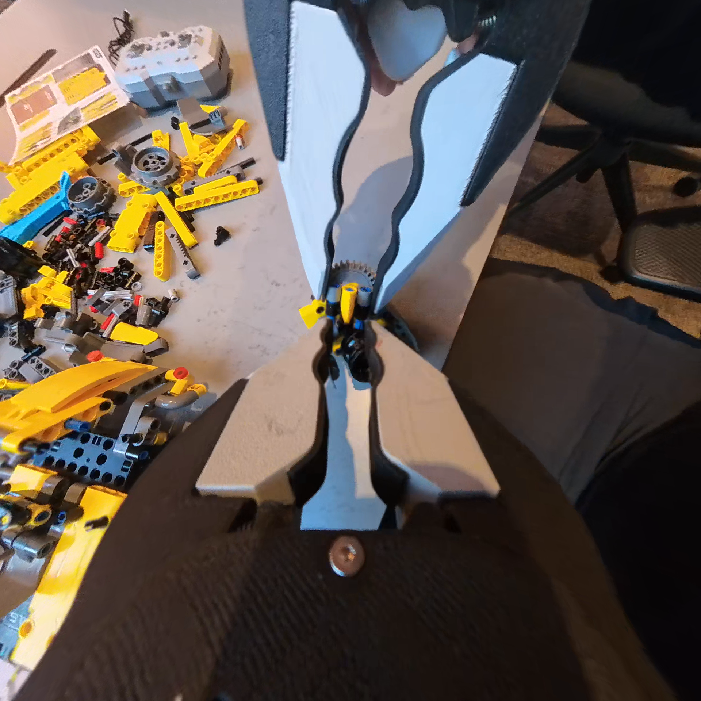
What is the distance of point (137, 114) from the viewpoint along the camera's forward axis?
311mm

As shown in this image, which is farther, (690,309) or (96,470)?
(690,309)

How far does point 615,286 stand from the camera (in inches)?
34.18

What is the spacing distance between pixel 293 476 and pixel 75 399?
0.147 meters

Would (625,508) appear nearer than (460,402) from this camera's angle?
No

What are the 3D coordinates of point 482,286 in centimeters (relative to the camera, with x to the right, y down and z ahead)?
(13.2, -6.5, 29.5)

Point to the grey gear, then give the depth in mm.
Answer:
[351,271], 151 mm

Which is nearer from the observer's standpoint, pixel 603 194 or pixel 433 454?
pixel 433 454

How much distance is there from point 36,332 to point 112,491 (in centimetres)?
17.7

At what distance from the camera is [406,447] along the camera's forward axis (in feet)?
0.239

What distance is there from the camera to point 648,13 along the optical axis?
0.148m

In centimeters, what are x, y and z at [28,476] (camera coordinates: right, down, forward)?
(-17.3, 6.8, 15.8)

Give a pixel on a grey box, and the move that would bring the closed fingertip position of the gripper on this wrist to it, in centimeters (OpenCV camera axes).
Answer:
(174, 64), offset (-16.3, -25.0, 12.1)

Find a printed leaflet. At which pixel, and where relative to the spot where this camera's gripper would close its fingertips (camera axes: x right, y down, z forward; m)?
[60,95], offset (-0.336, -0.281, 0.189)

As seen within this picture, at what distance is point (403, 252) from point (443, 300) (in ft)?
0.282

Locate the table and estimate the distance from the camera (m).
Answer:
(246,303), 0.222 m

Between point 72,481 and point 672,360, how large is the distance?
1.437ft

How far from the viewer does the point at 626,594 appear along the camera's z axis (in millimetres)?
171

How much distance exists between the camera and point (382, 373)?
0.098 meters

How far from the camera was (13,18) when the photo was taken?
1.376 feet

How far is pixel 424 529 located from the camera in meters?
0.056
